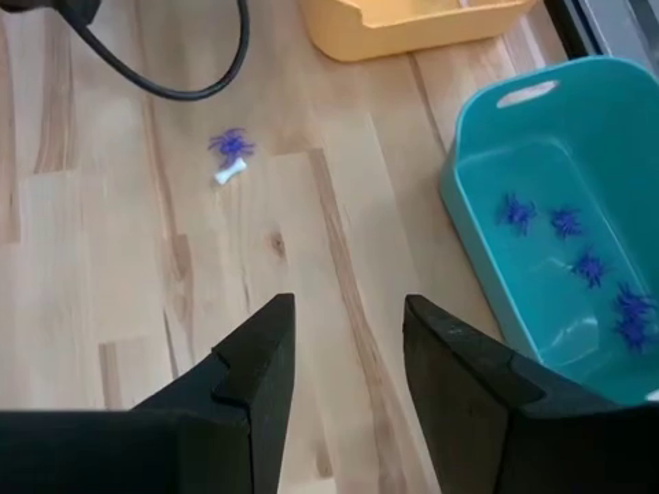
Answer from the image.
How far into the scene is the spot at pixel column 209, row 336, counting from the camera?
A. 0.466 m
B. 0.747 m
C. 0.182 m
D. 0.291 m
D
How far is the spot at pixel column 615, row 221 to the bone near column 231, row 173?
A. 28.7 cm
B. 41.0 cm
A
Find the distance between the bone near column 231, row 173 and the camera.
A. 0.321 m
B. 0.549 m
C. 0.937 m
A
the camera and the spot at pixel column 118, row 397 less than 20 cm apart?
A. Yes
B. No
B
